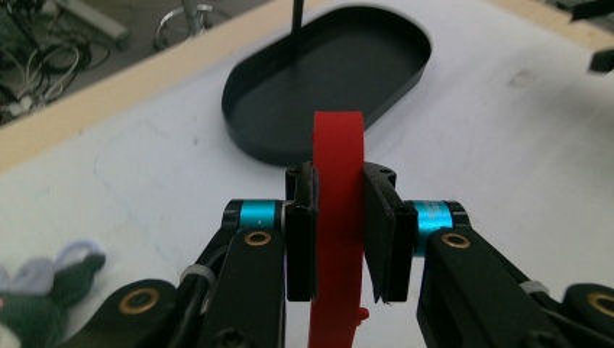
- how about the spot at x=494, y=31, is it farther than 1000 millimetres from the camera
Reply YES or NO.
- NO
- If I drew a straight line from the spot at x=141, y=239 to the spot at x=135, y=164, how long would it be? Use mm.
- 83 millimetres
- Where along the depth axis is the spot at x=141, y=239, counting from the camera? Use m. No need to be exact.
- 0.27 metres
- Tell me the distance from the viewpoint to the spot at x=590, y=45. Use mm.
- 469 millimetres
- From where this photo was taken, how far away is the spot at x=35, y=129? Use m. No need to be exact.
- 0.35 metres
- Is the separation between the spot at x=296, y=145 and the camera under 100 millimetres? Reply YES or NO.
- NO
